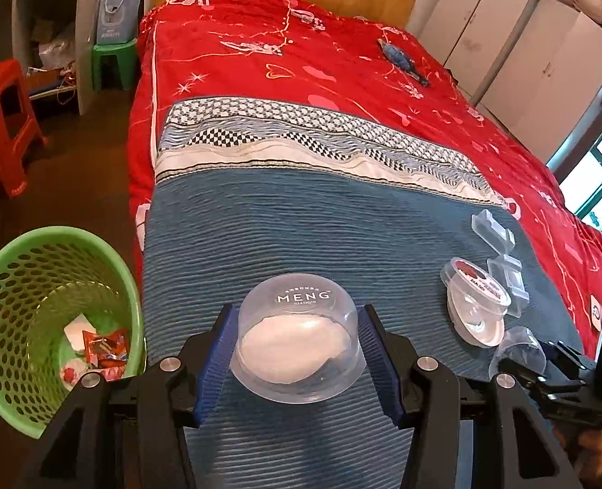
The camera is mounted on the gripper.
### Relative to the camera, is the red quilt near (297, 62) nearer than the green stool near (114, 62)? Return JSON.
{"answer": true}

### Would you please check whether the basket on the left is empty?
No, it isn't

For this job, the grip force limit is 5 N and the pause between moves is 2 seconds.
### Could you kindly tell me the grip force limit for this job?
5 N

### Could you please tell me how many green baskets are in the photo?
Just one

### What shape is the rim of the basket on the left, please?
The rim of the basket is round.

